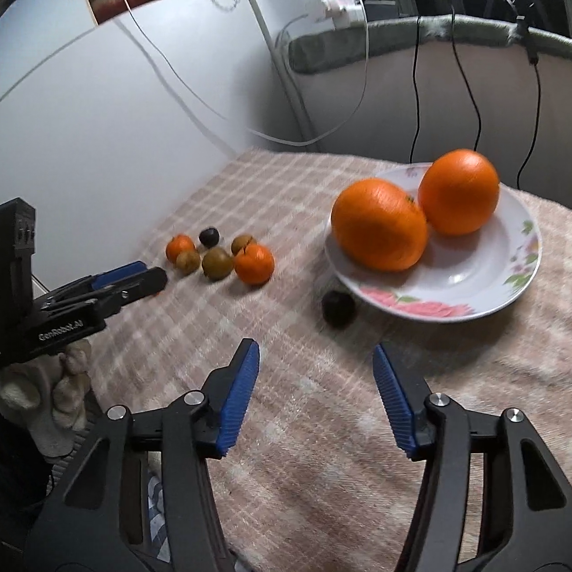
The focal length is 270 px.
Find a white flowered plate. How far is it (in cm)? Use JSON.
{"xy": [464, 279], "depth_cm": 18.4}
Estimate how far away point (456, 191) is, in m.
0.17
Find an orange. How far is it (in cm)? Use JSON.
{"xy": [378, 225], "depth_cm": 16.7}
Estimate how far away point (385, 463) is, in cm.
12.5
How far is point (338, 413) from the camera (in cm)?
15.4
